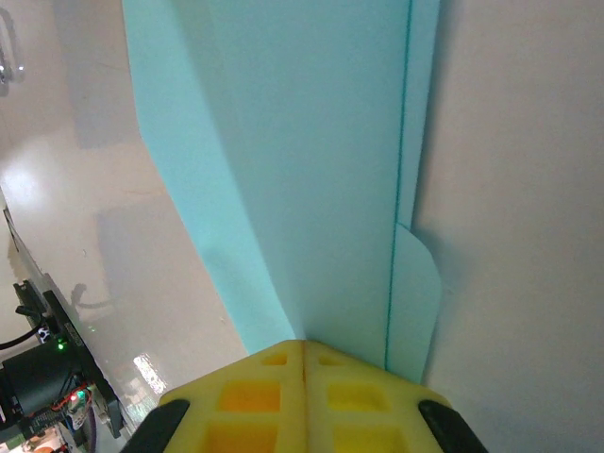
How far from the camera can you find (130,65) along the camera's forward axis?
0.385 feet

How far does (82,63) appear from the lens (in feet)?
0.484

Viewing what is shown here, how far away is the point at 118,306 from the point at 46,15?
6.24 inches

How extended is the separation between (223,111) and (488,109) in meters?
0.061

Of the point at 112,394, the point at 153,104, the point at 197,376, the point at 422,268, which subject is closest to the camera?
the point at 422,268

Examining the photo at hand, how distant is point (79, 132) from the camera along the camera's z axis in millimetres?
179

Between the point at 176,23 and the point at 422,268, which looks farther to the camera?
the point at 176,23

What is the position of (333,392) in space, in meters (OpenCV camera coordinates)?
(0.006, 0.032, 0.071)

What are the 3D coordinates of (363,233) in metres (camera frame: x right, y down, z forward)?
(0.012, 0.001, 0.071)

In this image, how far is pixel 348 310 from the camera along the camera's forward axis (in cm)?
8.0

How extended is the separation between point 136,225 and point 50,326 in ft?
1.255

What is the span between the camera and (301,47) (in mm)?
67

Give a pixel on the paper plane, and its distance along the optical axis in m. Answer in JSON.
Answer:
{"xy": [310, 170], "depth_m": 0.075}

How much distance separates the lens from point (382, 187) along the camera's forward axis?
0.064m

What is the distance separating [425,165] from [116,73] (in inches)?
4.60

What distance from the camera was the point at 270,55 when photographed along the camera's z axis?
0.240 feet

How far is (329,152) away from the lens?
70mm

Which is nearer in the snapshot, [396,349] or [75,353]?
[396,349]
